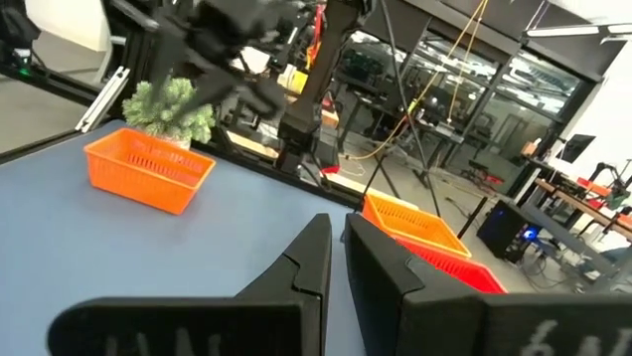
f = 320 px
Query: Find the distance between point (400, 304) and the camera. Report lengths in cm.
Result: 6.0 centimetres
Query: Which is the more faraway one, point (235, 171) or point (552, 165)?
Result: Point (552, 165)
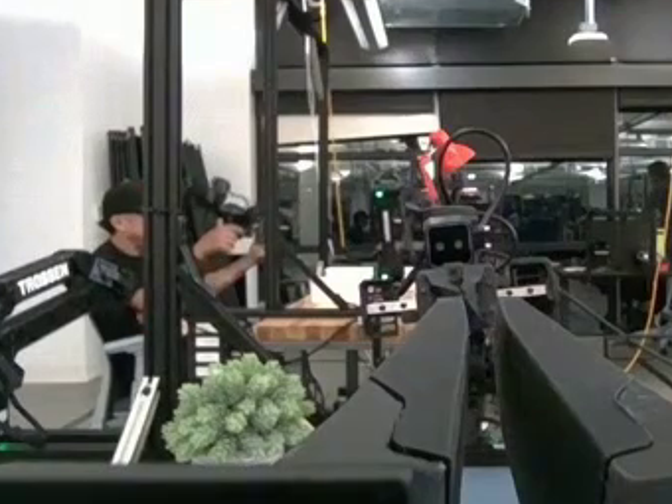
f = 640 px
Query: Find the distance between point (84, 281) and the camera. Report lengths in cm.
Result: 95.0 centimetres
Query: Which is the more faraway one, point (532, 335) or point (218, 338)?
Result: Point (218, 338)
